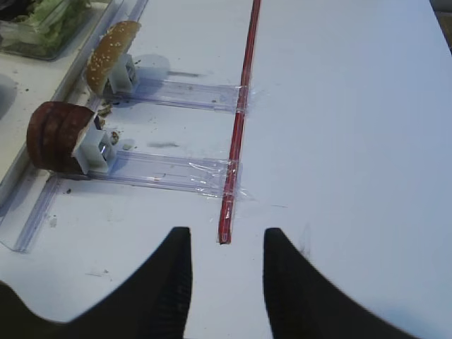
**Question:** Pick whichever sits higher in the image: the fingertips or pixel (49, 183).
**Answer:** Pixel (49, 183).

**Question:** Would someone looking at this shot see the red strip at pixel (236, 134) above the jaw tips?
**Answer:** Yes.

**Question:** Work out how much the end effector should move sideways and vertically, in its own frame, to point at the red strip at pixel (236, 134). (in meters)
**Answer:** Right by 0.011m, then down by 0.037m.

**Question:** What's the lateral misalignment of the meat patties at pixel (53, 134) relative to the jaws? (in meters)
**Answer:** Left by 0.145m.

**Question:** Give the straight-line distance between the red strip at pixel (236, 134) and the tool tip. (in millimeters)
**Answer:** 256mm.

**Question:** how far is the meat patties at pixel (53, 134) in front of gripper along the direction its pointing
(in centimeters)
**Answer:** 18.0cm.

